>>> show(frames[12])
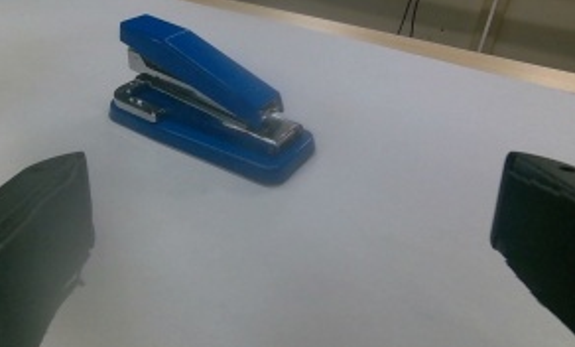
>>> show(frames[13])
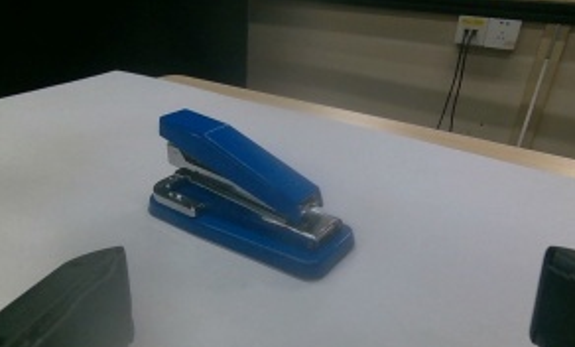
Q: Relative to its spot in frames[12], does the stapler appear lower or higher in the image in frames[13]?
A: lower
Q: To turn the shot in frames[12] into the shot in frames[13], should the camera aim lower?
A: no
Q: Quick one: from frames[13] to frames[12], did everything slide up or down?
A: up
